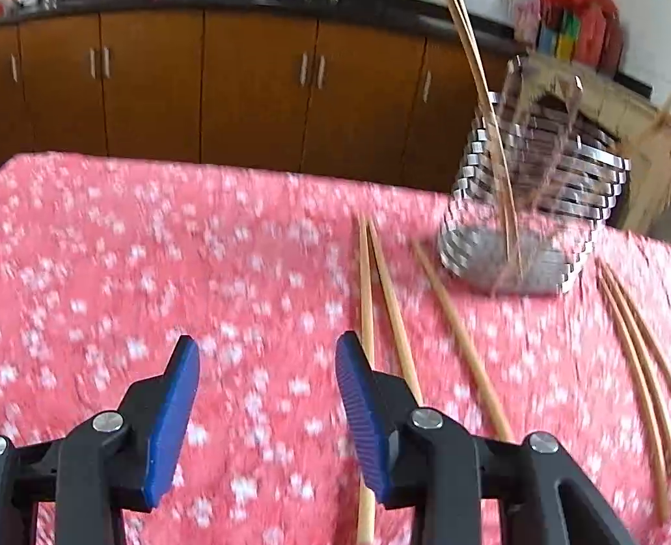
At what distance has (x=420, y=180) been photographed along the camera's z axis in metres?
1.50

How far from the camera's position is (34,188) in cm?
27.9

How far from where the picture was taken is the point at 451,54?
1184 millimetres

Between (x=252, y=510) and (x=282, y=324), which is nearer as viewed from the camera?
(x=252, y=510)

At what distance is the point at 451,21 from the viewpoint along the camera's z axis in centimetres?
155.9

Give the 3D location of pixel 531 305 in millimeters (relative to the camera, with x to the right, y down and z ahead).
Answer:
(157, 28, 293)

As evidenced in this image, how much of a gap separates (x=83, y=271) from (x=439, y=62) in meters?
1.31

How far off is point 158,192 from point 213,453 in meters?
0.23

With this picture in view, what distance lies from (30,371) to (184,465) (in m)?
0.10

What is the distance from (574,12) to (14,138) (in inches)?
100.09

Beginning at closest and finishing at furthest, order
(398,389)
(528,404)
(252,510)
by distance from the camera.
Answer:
(398,389)
(252,510)
(528,404)

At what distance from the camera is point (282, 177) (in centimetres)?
37.4

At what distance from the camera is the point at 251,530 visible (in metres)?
0.14

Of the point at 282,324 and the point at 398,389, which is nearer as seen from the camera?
the point at 398,389

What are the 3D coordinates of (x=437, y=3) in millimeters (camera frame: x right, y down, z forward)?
(521, -1206, 1507)

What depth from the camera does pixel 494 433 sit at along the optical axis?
0.20 m

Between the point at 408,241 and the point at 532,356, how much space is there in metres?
0.14

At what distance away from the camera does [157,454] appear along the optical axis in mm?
67

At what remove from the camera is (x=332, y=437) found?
18.3 centimetres

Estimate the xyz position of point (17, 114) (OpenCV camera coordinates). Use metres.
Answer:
(-1.216, -0.607, 1.106)

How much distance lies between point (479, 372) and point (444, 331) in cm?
3.9

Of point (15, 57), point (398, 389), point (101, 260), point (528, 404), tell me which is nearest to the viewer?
point (398, 389)

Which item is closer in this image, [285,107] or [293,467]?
[293,467]
